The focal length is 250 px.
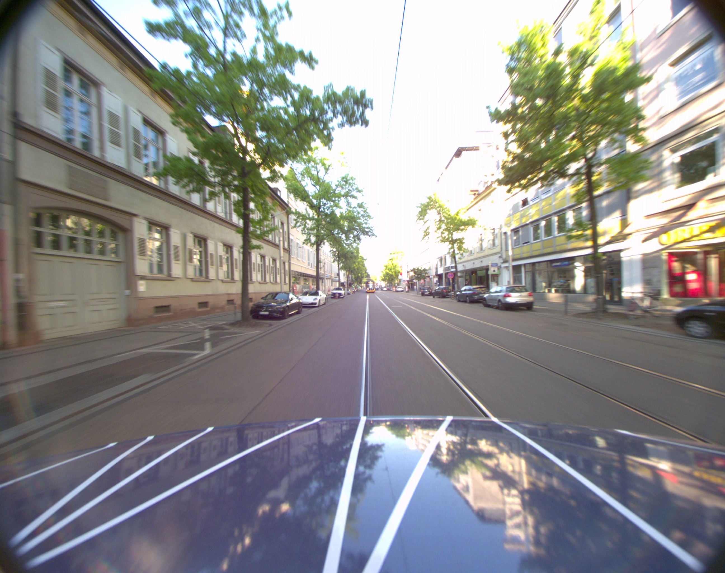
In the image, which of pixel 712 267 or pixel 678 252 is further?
pixel 678 252

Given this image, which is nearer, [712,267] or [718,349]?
[718,349]

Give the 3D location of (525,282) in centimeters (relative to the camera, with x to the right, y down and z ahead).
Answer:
(1404, -58, 2209)

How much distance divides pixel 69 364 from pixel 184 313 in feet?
23.9

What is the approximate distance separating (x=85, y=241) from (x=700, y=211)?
23.2 m

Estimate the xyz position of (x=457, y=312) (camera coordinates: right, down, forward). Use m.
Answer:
(5.43, 1.34, 14.78)

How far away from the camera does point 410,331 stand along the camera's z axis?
30.6 ft

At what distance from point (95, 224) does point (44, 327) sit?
3.80m

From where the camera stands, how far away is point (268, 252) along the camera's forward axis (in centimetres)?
2419

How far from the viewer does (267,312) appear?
41.9ft

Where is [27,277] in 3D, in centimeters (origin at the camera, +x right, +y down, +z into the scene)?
(-938, -31, 710)

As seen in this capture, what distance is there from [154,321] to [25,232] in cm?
502

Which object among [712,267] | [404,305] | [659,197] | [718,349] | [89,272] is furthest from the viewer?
[404,305]

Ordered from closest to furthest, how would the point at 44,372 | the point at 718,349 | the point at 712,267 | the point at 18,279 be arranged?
the point at 44,372 < the point at 718,349 < the point at 18,279 < the point at 712,267

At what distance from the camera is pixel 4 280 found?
21.7ft

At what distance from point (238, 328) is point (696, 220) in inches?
741

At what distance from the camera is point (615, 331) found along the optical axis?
8.60 m

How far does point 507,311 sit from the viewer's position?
609 inches

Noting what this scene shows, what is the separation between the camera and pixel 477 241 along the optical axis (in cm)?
3135

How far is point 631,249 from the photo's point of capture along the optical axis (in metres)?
13.0

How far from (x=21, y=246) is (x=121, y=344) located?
3.57 meters

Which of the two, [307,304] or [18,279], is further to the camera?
[307,304]

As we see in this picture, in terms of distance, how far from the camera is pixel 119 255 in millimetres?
10089
